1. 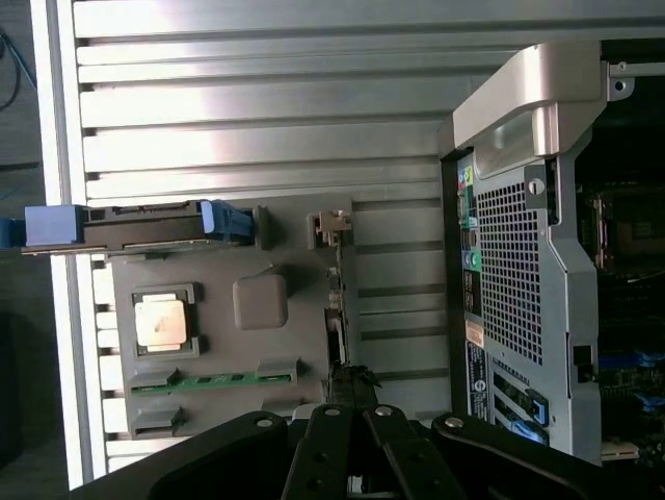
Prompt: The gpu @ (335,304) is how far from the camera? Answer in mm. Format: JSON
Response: {"result_mm": 306}

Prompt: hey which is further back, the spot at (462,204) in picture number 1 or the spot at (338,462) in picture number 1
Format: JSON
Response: {"result": "spot at (462,204) in picture number 1"}

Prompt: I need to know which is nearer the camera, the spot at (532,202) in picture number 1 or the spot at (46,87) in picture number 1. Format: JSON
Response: {"result": "spot at (532,202) in picture number 1"}

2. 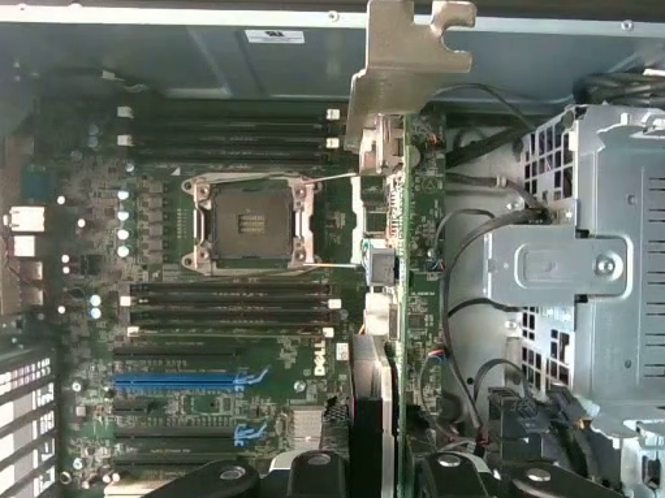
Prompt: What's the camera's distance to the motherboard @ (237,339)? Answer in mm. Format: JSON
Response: {"result_mm": 381}

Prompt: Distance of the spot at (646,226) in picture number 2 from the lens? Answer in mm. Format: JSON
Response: {"result_mm": 302}

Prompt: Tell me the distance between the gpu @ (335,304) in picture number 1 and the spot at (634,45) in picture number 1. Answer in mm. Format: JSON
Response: {"result_mm": 232}

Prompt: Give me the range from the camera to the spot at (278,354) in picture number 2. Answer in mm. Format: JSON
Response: {"result_mm": 383}

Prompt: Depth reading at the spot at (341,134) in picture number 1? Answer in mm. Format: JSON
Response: {"result_mm": 374}

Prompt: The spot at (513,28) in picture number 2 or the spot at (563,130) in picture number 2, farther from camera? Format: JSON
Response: {"result": "spot at (563,130) in picture number 2"}

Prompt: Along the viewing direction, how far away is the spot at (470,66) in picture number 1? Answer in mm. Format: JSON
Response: {"result_mm": 373}

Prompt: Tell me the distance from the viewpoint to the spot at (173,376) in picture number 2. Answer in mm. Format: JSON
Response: {"result_mm": 380}

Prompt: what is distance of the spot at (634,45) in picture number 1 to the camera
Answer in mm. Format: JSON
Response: {"result_mm": 209}

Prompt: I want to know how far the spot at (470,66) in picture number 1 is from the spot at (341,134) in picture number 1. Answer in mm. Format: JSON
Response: {"result_mm": 134}

